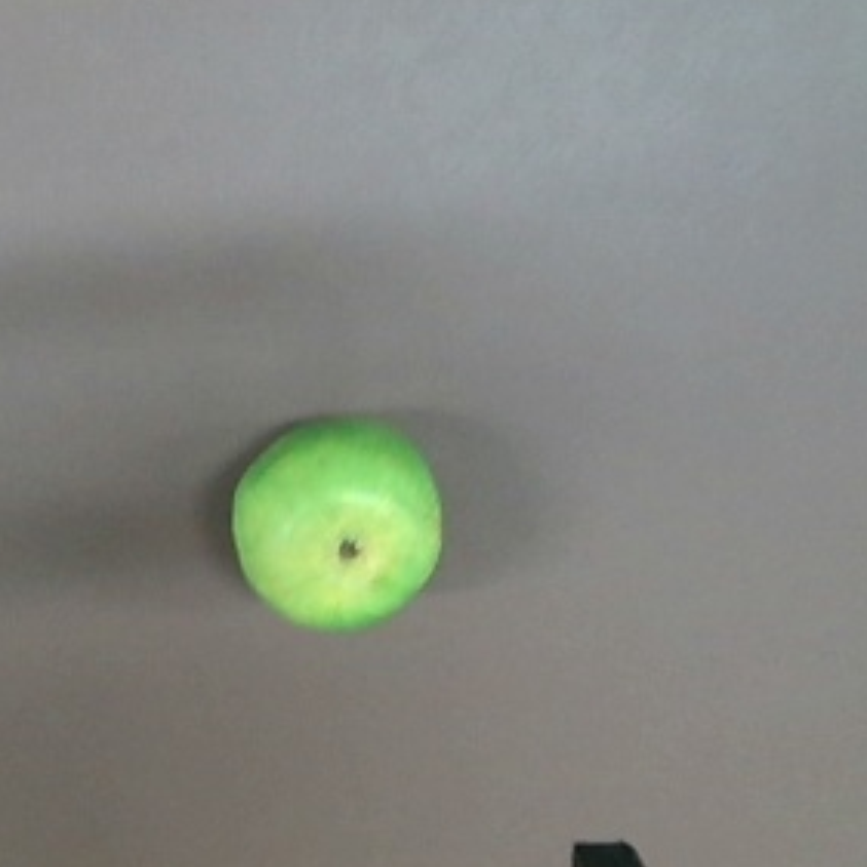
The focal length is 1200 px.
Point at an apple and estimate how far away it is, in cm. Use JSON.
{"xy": [337, 513], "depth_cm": 41.7}
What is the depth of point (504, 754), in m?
0.505
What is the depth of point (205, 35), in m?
0.445
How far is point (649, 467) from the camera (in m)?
0.473
